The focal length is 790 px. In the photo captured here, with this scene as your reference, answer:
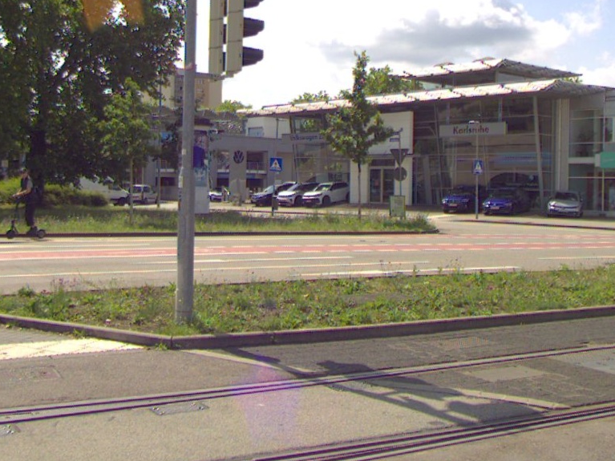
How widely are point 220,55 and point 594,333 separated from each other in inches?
185

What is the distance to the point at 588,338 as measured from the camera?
8.30m

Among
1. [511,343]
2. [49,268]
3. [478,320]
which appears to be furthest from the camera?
[49,268]

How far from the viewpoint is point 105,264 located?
560 inches

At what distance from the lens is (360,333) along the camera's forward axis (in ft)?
25.4

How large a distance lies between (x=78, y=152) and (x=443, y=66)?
31.3 metres

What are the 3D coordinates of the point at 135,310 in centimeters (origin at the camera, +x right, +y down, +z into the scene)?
(-183, 82, 828)

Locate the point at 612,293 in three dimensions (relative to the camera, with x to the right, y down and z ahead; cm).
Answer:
(377, 74, 1044)

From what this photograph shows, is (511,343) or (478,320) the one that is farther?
(478,320)

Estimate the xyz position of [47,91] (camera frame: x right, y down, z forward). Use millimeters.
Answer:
(-12133, -6205, 35491)

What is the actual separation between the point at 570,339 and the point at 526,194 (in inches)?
1778

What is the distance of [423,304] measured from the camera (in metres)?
9.37

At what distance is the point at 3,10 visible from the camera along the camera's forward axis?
3215cm

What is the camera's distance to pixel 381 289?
10.3m

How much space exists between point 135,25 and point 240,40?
3080 centimetres

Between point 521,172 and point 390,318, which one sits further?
point 521,172

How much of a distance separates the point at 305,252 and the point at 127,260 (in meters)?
4.46

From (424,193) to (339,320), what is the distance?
48.8 m

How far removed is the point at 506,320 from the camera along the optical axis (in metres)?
8.80

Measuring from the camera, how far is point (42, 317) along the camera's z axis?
7.62 m

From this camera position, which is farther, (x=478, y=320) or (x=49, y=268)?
(x=49, y=268)

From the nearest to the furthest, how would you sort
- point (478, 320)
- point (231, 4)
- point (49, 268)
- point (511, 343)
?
point (231, 4), point (511, 343), point (478, 320), point (49, 268)

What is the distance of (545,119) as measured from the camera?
168 feet
